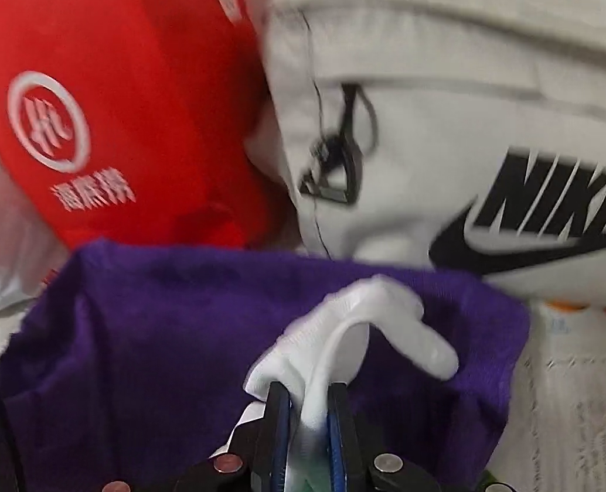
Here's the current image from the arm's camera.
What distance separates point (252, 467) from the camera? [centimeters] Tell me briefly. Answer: Point (252, 467) sits about 6.9 centimetres away.
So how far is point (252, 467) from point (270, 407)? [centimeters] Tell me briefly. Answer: Around 2.8 centimetres, point to point.
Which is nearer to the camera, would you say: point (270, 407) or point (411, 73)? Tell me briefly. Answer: It's point (270, 407).
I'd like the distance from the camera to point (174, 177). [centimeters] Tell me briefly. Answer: Depth: 21.2 centimetres.
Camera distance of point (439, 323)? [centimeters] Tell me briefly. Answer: It's about 16.9 centimetres away.
